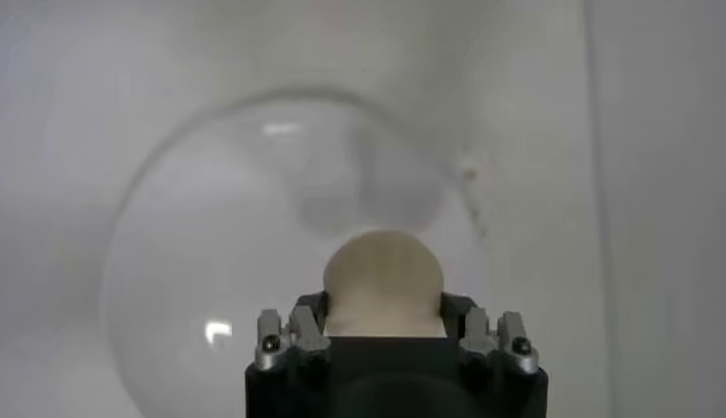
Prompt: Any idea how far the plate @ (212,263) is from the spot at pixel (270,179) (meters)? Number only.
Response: 0.086

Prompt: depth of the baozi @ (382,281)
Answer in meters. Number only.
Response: 0.226

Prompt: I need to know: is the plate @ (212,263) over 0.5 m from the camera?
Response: No.

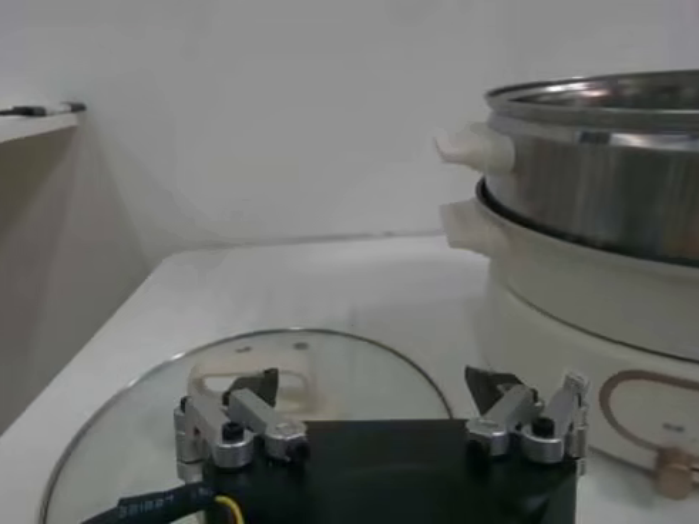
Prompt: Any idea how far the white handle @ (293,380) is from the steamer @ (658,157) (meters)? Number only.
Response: 0.243

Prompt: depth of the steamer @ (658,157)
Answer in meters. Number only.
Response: 0.219

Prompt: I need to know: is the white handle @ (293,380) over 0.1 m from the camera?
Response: Yes.

